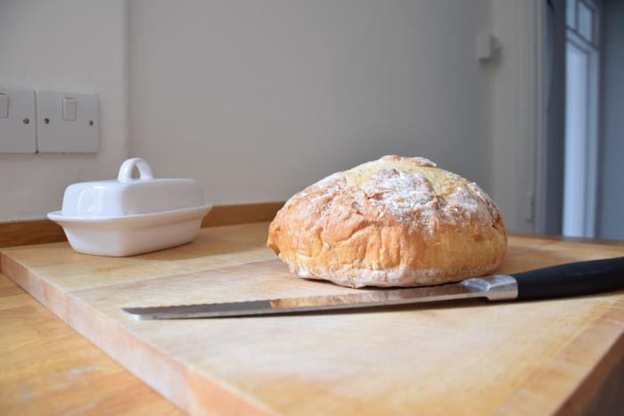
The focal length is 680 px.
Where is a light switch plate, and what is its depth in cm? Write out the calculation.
Position in the image: (67, 128)
Opposite edges: (36, 107), (99, 140)
Size in the image = √((99 − 36)² + (140 − 107)²) = 71 px
Physical size ≈ 8.0 cm
Depth = focal length × physical size ÷ size in the image = 680 × 8.0 ÷ 71 = 76.6 cm
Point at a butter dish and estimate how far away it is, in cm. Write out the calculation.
Position in the image: (131, 213)
Opposite edges: (53, 220), (209, 206)
Size in the image = √((209 − 53)² + (220 − 206)²) = 157 px
Physical size ≈ 15.9 cm
Depth = focal length × physical size ÷ size in the image = 680 × 15.9 ÷ 157 = 68.9 cm
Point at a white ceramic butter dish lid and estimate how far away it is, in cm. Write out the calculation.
Position in the image: (130, 195)
Opposite edges: (62, 202), (200, 188)
Size in the image = √((200 − 62)² + (202 − 188)²) = 139 px
Physical size ≈ 13.8 cm
Depth = focal length × physical size ÷ size in the image = 680 × 13.8 ÷ 139 = 67.5 cm
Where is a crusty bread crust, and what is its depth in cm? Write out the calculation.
Position in the image: (390, 227)
Opposite edges: (270, 229), (504, 225)
Size in the image = √((504 − 270)² + (229 − 225)²) = 234 px
Physical size ≈ 20.2 cm
Depth = focal length × physical size ÷ size in the image = 680 × 20.2 ÷ 234 = 58.7 cm
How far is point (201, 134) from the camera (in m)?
0.930
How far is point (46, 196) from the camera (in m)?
0.771
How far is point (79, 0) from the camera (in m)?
0.772
